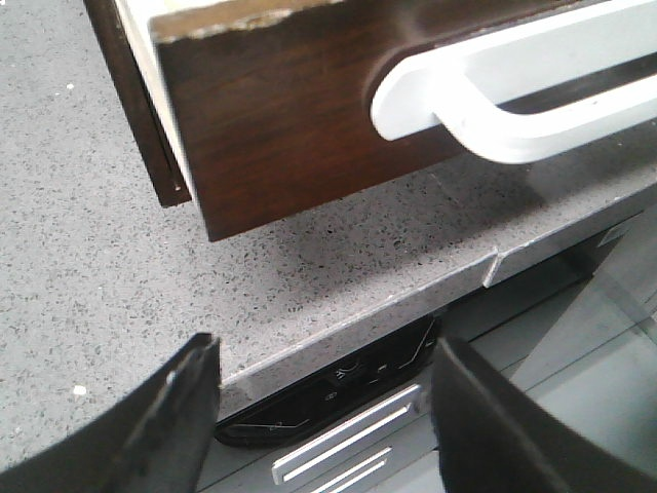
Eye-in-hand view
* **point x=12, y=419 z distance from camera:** 241 mm
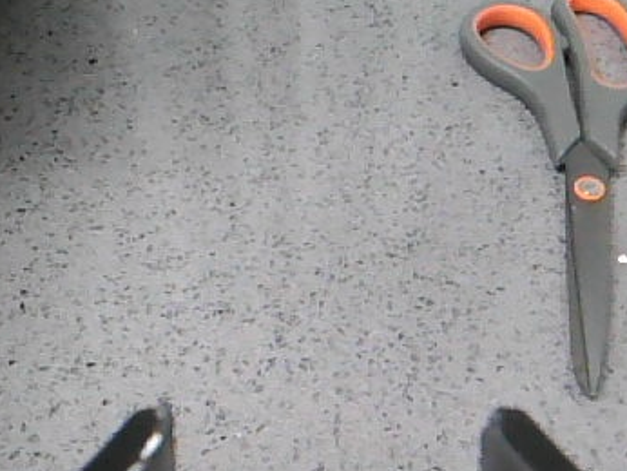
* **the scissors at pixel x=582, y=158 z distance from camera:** 323 mm
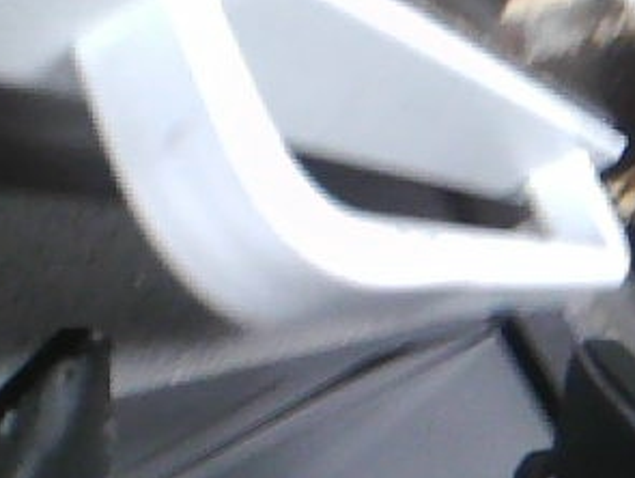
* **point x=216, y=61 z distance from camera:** 99 mm
